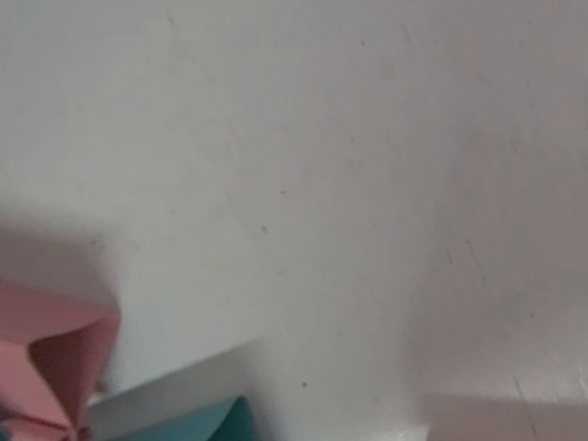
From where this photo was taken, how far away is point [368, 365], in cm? Approximately 11.3 centimeters
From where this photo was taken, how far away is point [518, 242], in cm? Approximately 9.6 centimeters
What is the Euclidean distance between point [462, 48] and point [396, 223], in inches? Approximately 1.2 inches
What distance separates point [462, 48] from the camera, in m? Approximately 0.094 meters
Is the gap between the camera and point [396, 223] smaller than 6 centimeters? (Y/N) N
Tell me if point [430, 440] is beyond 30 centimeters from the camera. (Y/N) N
